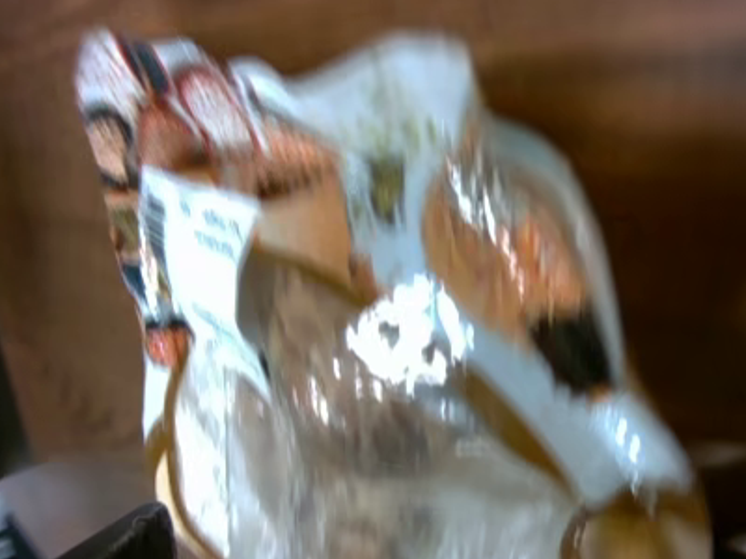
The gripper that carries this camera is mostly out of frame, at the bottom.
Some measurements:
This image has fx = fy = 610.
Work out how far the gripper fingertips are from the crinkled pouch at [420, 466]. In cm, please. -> Approx. 1.2 centimeters.
